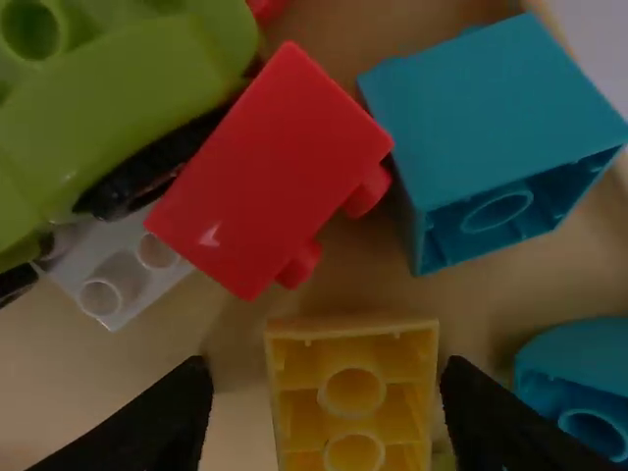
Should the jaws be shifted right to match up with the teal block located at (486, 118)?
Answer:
yes
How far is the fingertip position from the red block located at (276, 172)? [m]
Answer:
Estimated at 0.062 m.
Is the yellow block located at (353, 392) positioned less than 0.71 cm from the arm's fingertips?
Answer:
no
